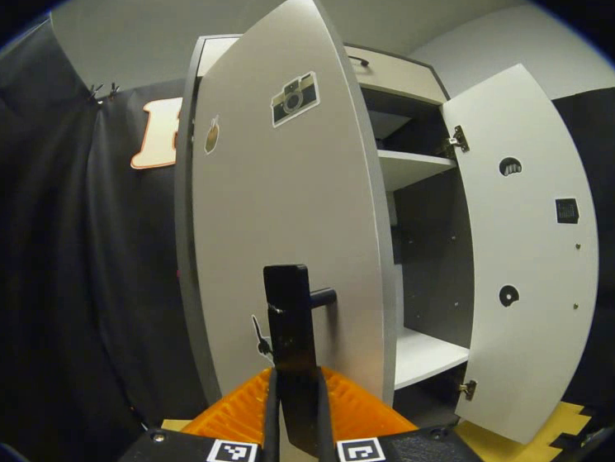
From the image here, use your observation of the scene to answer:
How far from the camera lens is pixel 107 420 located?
405mm

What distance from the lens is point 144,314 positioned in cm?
64.9

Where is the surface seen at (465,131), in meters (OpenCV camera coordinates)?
(0.293, -0.215, 0.394)

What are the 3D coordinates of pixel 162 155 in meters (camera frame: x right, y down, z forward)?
(-0.460, -0.286, 0.729)

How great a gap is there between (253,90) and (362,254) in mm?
200

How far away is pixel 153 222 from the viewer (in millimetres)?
698

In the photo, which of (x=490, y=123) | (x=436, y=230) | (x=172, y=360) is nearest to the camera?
(x=490, y=123)

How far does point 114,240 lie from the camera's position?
2.126ft

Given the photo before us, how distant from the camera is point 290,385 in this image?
10.9 centimetres

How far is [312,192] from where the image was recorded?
0.15 metres

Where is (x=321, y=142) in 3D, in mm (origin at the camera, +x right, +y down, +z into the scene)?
(9, -59, 148)

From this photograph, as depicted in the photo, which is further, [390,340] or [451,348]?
[451,348]

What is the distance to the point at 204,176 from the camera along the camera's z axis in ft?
0.93

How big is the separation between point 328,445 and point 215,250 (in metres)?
0.23

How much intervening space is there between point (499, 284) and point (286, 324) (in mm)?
417

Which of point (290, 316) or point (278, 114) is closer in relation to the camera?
point (290, 316)

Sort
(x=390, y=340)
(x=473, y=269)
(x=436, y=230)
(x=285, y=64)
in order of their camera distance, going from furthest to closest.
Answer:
(x=436, y=230) → (x=473, y=269) → (x=285, y=64) → (x=390, y=340)

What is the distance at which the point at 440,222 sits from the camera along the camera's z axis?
51.5 cm

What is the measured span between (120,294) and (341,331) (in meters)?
0.78

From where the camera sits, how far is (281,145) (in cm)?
17.5

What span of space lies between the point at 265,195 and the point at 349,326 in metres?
0.12

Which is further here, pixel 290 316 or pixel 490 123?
pixel 490 123

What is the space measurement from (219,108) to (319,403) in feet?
1.05
